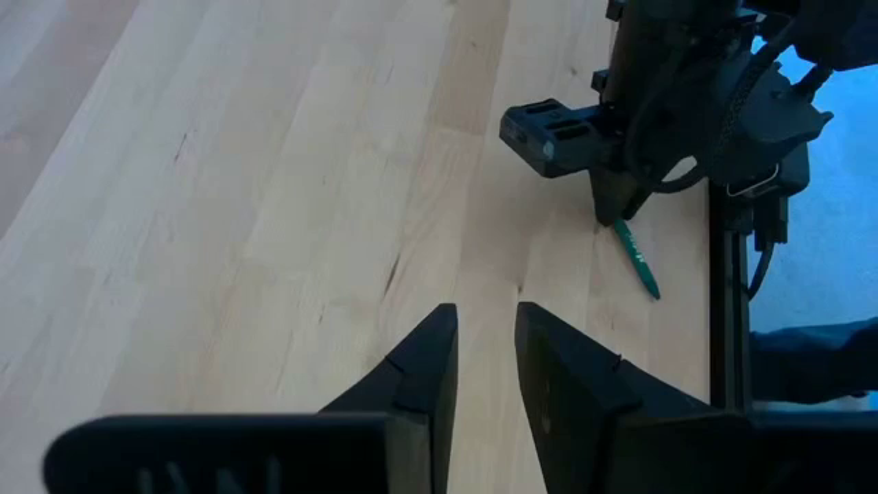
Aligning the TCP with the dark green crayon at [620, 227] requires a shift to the right.
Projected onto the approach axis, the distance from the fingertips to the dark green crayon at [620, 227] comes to 8.8in.
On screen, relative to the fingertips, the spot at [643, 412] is lower.
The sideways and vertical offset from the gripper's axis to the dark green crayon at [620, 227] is 4.8in to the right and 1.6in down.
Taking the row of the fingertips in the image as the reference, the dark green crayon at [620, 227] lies above it.
